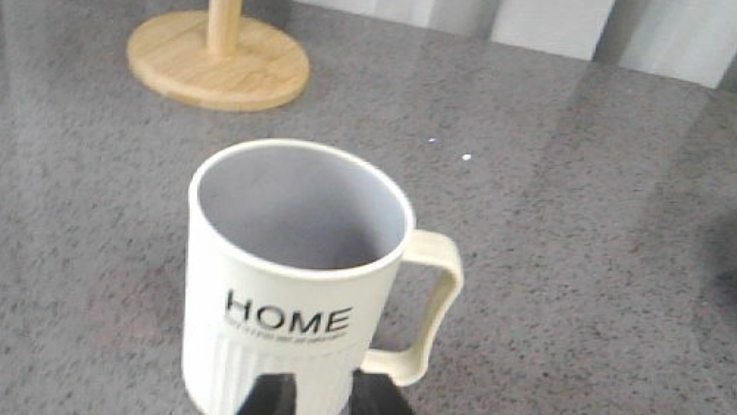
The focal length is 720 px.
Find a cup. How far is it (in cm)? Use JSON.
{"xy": [300, 230], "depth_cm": 31.8}
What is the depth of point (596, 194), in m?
0.492
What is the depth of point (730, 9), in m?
0.634
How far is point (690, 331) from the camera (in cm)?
39.8
